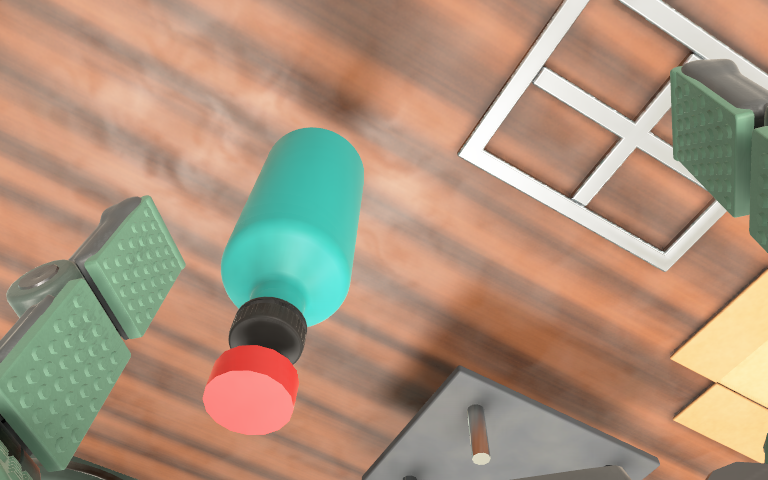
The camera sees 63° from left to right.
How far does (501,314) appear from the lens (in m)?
0.485

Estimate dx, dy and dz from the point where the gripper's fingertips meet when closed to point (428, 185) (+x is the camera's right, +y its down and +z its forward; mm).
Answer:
(25, -20, 260)

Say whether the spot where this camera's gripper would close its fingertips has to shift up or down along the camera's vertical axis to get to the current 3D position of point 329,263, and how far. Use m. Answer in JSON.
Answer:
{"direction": "down", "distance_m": 0.027}

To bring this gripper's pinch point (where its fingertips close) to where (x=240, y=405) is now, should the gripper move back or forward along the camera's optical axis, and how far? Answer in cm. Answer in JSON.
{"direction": "forward", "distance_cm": 3.8}

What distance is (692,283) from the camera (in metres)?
0.464

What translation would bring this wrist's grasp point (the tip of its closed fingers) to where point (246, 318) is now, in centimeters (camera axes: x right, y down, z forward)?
(-5.5, 4.6, 5.7)

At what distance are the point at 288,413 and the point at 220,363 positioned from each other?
28 mm

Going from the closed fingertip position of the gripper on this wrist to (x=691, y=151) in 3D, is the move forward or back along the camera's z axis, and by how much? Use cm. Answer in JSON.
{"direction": "back", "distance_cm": 2.1}

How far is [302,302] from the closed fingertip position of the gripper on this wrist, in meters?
0.098

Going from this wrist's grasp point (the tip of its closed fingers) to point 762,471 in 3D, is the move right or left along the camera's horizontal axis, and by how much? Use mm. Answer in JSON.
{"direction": "right", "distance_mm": 25}

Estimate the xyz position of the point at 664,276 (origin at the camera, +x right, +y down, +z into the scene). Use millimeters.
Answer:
(206, 27, 461)

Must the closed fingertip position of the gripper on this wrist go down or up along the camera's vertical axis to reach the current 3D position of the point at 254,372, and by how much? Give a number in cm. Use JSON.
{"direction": "down", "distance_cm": 5.9}

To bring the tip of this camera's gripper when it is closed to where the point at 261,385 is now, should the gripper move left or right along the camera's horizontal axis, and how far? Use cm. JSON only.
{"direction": "left", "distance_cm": 4.5}

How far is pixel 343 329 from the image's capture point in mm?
498

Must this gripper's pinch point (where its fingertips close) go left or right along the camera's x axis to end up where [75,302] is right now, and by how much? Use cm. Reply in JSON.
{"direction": "left", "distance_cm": 7.2}

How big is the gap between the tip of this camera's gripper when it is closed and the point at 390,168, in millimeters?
256

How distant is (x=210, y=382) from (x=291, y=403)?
2.7 cm

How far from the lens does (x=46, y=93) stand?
1.324 feet

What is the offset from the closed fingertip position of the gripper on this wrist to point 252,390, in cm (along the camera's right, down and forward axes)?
(-4.8, 6.6, 3.5)

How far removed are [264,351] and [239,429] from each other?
30 mm
